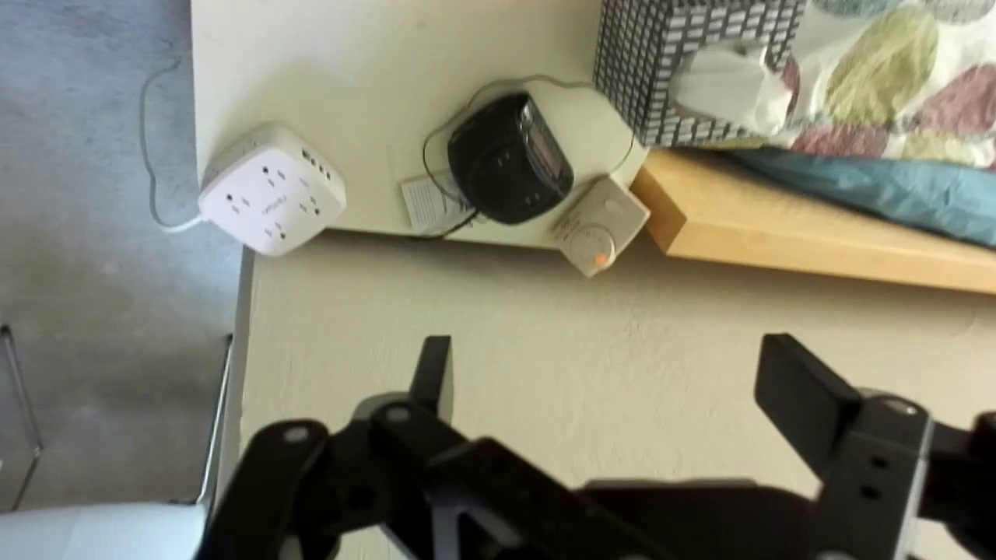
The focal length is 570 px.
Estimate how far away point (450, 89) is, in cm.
54.2
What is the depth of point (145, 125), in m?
1.190
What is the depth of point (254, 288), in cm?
57.8
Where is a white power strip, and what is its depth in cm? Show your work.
Position in the image: (271, 199)
Endpoints: (226, 150), (312, 236)
Size in the image = √((312 - 226)² + (236 - 150)²) = 122 px
True size ≈ 11.2 cm
Distance from the camera = focal length × true size / size in the image = 570 × 11.2 / 122 = 52.3 cm
